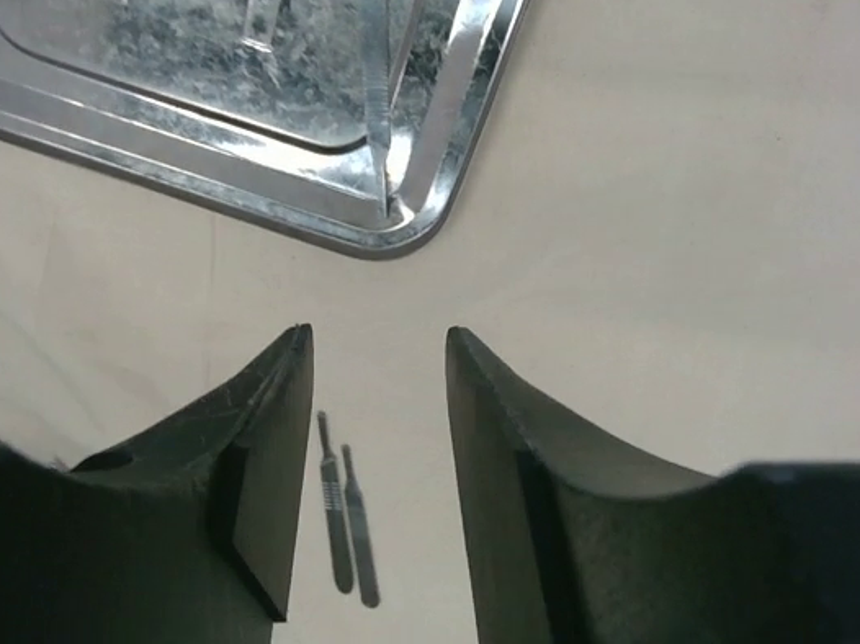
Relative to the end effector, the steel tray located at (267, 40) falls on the left.
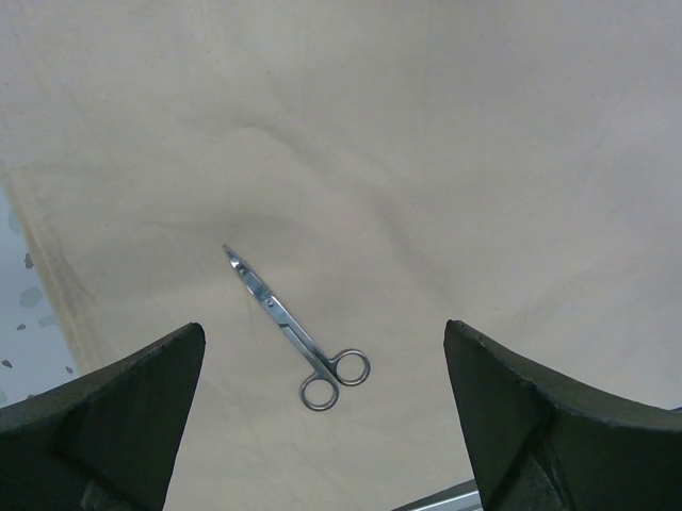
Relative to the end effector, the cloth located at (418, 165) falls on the right.
